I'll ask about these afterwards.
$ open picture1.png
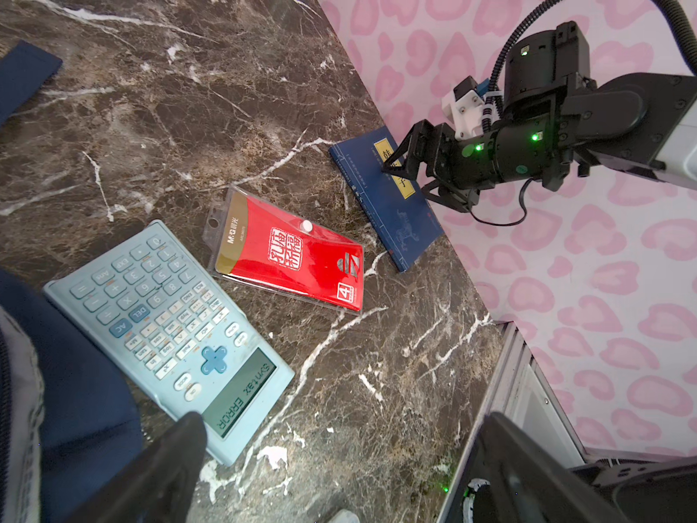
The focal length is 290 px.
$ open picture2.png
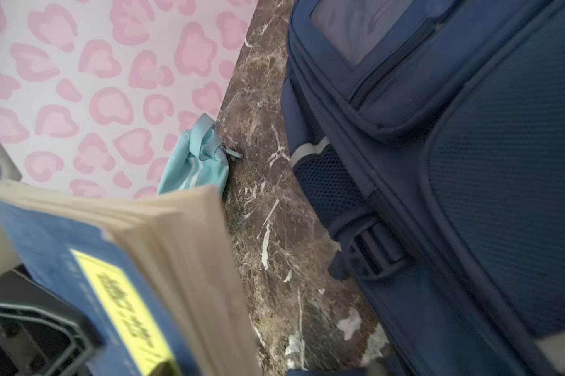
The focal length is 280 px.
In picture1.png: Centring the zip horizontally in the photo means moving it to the right.
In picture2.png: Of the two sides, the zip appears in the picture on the right.
